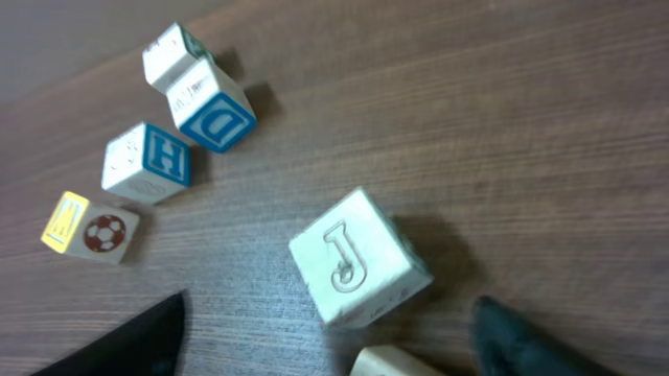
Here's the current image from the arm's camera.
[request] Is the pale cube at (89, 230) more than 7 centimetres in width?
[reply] Nope.
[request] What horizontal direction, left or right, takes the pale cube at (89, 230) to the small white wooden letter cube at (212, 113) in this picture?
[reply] Right.
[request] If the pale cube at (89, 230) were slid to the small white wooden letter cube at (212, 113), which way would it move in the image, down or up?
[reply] Up.
